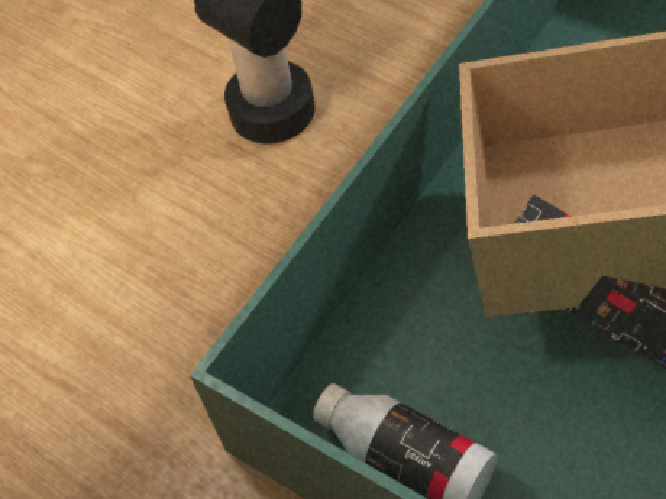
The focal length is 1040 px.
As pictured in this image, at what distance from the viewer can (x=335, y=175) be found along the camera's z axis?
2.964ft

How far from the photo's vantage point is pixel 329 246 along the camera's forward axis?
0.76m

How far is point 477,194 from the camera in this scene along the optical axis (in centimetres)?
69.7

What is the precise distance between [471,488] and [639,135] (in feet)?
1.03

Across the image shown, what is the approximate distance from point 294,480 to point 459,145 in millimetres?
339

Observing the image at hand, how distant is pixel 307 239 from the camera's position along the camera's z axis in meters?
0.72

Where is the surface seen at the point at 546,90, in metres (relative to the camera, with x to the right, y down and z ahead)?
(0.164, -0.122, 0.795)

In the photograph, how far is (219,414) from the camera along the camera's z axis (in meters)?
0.70

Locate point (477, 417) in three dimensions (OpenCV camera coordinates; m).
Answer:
(0.105, 0.122, 0.759)

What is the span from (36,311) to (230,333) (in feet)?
0.81

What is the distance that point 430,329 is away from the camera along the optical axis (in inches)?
31.66

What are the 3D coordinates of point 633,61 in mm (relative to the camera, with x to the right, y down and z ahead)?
(224, -140, 770)

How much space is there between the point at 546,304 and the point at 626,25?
368 millimetres

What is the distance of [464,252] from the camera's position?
0.84 meters

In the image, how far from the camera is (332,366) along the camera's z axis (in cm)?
79.5

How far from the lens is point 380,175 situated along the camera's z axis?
0.78 metres
